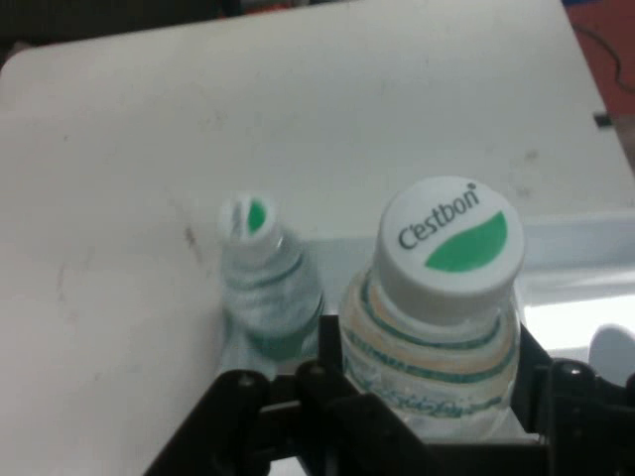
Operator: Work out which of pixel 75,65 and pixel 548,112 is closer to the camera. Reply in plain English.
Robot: Of pixel 75,65 and pixel 548,112, the shallower in depth is pixel 548,112.
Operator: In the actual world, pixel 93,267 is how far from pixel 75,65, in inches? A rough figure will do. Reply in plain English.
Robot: As the crow flies, pixel 93,267 to pixel 75,65 is 10 inches.
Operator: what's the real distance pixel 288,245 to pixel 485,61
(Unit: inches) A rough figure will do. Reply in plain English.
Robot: The real-world distance between pixel 288,245 and pixel 485,61 is approximately 14 inches.
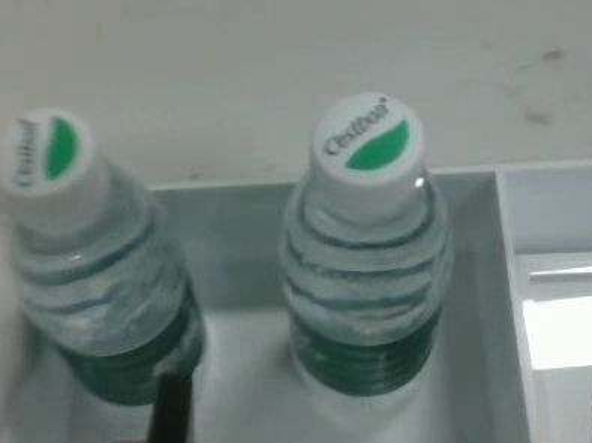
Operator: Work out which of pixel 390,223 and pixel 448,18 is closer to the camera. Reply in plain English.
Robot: Of pixel 390,223 and pixel 448,18, the shallower in depth is pixel 390,223.
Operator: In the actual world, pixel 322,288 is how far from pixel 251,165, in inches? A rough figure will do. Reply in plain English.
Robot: As the crow flies, pixel 322,288 to pixel 251,165 is 7 inches.
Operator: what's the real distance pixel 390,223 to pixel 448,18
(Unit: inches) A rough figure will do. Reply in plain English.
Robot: The real-world distance between pixel 390,223 and pixel 448,18 is approximately 10 inches.
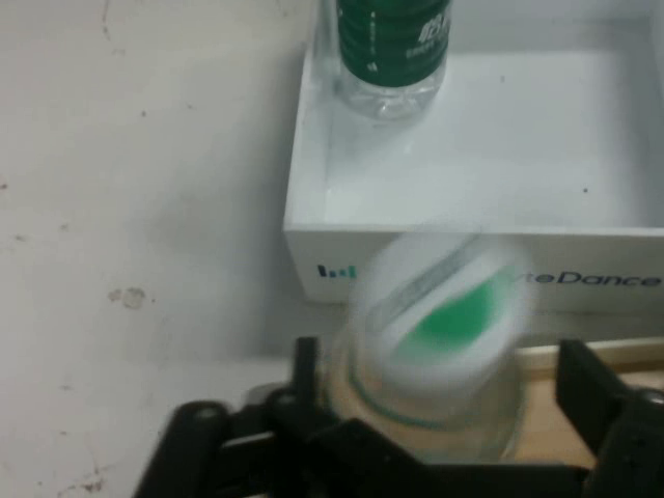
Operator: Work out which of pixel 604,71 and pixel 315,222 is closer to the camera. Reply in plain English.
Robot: Of pixel 604,71 and pixel 315,222, the shallower in depth is pixel 315,222.
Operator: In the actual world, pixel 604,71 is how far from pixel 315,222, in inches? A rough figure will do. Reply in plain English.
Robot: As the crow flies, pixel 604,71 to pixel 315,222 is 8 inches.
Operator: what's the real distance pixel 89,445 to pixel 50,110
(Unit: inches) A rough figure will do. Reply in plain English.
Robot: The real-world distance between pixel 89,445 and pixel 50,110 is approximately 9 inches.
